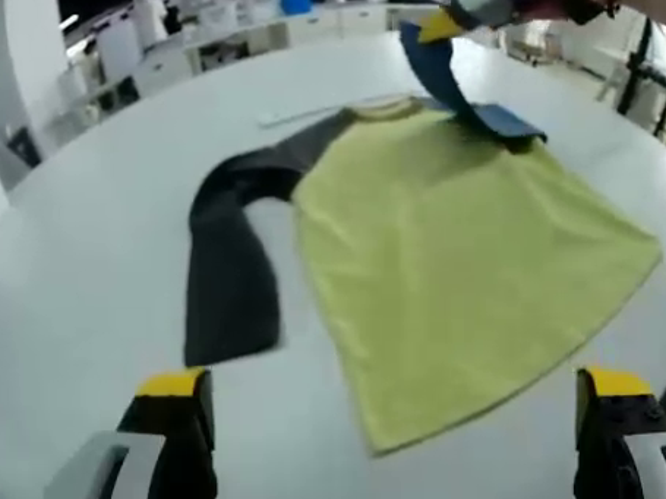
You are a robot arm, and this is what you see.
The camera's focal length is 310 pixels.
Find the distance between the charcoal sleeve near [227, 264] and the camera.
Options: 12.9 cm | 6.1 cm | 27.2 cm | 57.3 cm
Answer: 27.2 cm
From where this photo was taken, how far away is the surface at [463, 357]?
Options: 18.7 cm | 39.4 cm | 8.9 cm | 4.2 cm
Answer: 18.7 cm
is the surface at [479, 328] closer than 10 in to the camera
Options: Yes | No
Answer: Yes
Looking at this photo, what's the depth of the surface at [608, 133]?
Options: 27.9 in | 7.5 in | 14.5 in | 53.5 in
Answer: 14.5 in
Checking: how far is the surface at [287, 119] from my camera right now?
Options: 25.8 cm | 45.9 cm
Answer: 45.9 cm
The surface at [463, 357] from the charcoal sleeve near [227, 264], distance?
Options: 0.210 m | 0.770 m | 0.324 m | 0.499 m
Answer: 0.210 m
